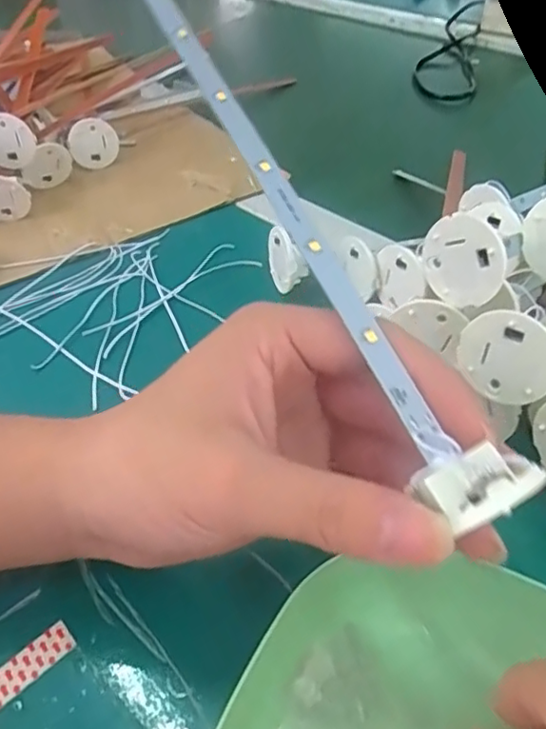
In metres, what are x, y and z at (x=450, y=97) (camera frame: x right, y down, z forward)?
(0.182, -0.274, 0.614)

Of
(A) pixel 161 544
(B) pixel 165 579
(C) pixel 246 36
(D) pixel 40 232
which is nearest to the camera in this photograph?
(A) pixel 161 544

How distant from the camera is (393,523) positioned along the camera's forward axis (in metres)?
0.149

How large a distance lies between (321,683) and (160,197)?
0.336m

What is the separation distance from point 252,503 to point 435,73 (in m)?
0.635

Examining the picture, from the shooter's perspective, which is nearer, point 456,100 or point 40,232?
point 40,232

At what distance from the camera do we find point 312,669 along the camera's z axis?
0.211m

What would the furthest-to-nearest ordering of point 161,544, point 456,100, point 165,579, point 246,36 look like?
1. point 246,36
2. point 456,100
3. point 165,579
4. point 161,544

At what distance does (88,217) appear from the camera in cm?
42.8

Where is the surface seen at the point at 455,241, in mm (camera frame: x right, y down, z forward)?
(76, -52, 255)

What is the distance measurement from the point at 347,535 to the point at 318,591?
72 mm

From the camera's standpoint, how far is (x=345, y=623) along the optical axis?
8.76 inches

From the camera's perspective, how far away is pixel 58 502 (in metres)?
0.181

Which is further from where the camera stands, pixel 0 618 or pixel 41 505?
pixel 0 618

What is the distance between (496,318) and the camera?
0.243 m

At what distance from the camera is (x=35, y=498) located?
7.25 inches

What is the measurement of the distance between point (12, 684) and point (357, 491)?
0.155m

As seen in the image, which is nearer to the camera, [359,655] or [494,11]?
[359,655]

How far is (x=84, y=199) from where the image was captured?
0.445 meters

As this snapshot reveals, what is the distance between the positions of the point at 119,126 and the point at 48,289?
232 mm

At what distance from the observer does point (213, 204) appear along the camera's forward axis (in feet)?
1.429

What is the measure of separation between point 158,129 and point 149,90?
0.380 ft

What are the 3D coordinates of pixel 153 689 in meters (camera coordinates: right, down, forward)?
(-0.042, 0.114, 0.217)
